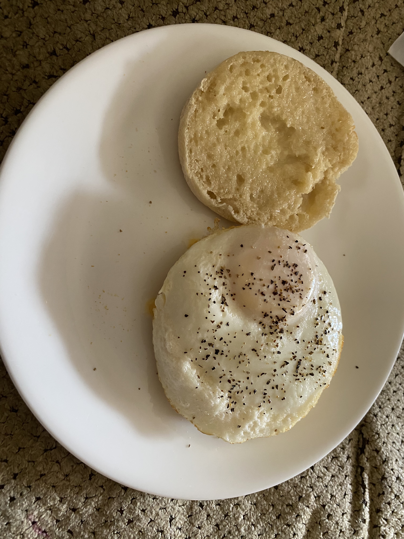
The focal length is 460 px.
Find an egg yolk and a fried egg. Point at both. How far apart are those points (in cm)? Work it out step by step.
Egg yolk: pixel (273, 278), depth: about 21.9 cm
Fried egg: pixel (246, 331), depth: about 22.1 cm
Gap across the image: about 2.8 cm
Depth gap = 22.1 - 21.9 = 0.2 cm
Total distance = sqrt(gap across the image^2 + depth gap^2) = sqrt(2.8^2 + 0.2^2) = 2.8 cm
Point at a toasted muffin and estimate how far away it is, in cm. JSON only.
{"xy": [265, 141], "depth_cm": 23.7}
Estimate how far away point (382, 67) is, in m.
0.295
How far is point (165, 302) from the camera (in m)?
0.222
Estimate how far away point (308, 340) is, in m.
0.229
